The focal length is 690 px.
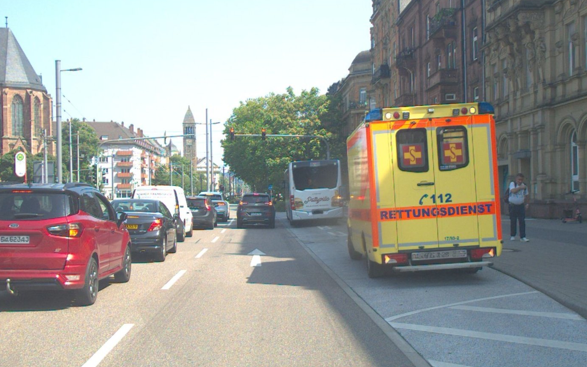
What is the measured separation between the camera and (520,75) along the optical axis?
33.7 m

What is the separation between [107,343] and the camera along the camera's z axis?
6796mm

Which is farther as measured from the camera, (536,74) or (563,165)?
(536,74)

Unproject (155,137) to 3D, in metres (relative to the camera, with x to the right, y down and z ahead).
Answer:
(-9.91, -3.13, 48.91)

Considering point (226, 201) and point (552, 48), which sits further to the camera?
point (226, 201)

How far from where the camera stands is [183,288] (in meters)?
11.1

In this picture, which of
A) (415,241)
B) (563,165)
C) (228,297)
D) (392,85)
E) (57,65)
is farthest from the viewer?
(392,85)

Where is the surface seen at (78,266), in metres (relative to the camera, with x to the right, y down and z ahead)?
(-2.81, 1.04, 8.85)

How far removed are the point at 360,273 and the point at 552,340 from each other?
21.6 feet

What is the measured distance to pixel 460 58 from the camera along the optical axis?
43264mm

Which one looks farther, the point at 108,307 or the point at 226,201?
the point at 226,201

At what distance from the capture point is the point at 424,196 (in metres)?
11.0

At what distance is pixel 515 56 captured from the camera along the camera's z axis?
3465cm

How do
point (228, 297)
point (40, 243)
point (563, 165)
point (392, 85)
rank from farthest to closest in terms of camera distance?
1. point (392, 85)
2. point (563, 165)
3. point (228, 297)
4. point (40, 243)

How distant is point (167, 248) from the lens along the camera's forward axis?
1589 cm

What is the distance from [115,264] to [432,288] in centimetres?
493

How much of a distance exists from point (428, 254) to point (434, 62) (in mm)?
41057

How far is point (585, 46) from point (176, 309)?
80.6 feet

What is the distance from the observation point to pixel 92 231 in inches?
366

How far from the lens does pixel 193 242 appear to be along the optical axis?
73.6 feet

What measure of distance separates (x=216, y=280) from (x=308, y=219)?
20.4 m

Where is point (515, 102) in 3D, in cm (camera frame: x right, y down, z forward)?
(1108, -387, 3455)

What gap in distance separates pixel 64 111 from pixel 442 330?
37.2 metres
